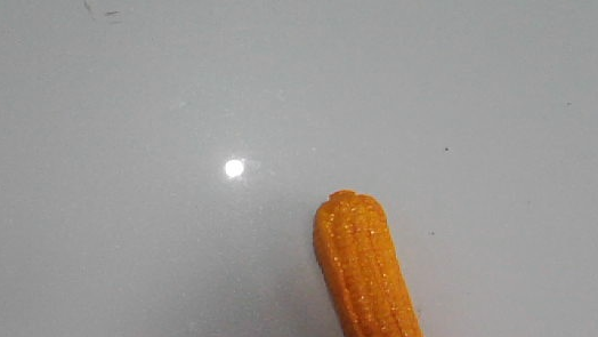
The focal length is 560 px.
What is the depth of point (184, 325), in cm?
34.4
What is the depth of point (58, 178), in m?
0.39
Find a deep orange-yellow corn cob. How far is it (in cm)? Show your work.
Pixel: (354, 247)
Edge pixels: (341, 319), (409, 298)
Size in the image = sqrt((409 - 341)**2 + (319 - 298)**2) = 71 px
Real size ~ 4.0 cm
Depth = focal length * real size / size in the image = 560 * 4.0 / 71 = 31.5 cm
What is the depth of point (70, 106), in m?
0.41
